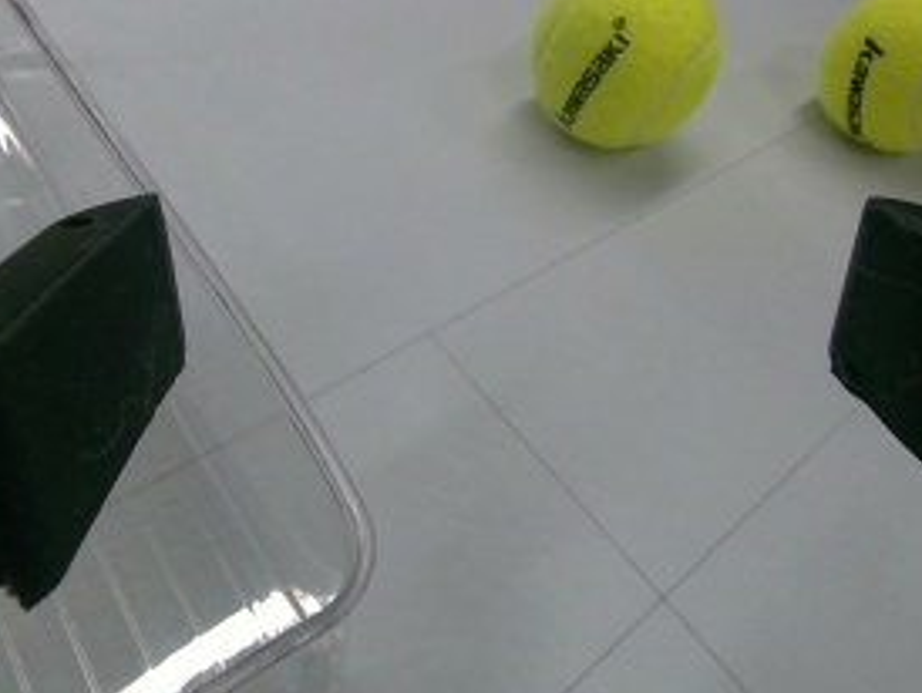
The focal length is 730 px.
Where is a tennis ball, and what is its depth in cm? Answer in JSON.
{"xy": [627, 48], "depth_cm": 23.2}
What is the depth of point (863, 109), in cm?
28.1
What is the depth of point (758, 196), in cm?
27.4
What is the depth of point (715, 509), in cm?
18.8
